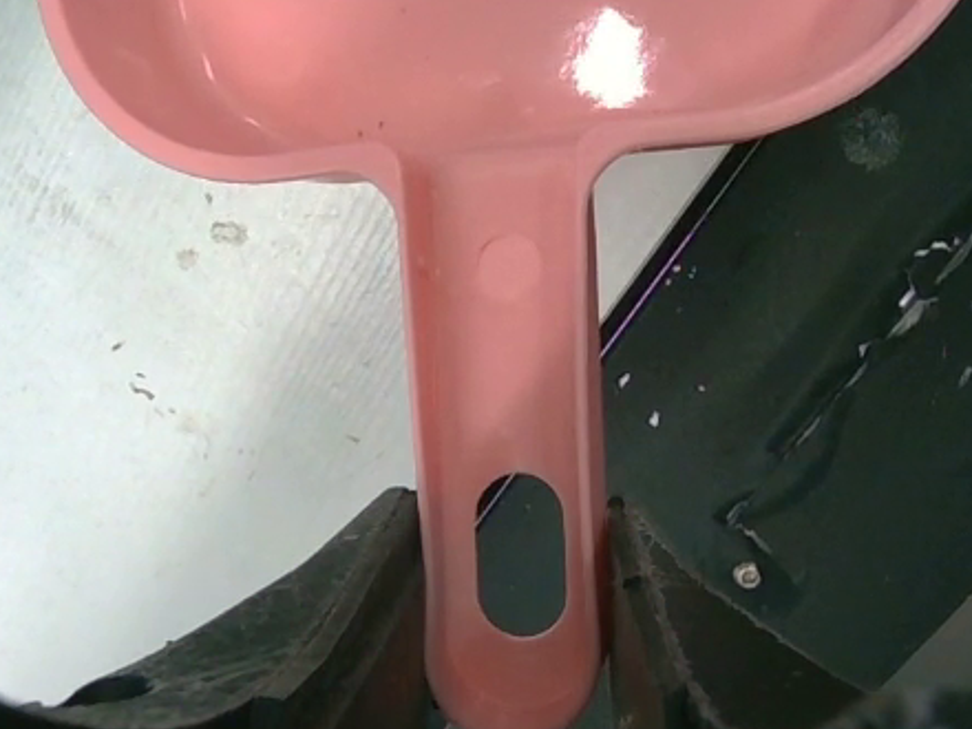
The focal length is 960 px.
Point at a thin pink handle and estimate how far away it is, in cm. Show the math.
Pixel: (498, 208)
Edge pixels: (419, 453), (602, 444)
Span in the image = √((602 - 419)² + (453 - 444)²) = 183 px
Physical span ≈ 2.5 cm
Distance = focal length × physical span / span in the image = 960 × 2.5 / 183 = 13.1 cm
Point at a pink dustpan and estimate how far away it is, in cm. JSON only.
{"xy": [440, 27], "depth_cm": 16.2}
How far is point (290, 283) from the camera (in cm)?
29.3
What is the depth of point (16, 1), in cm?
28.1
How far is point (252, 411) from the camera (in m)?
0.307
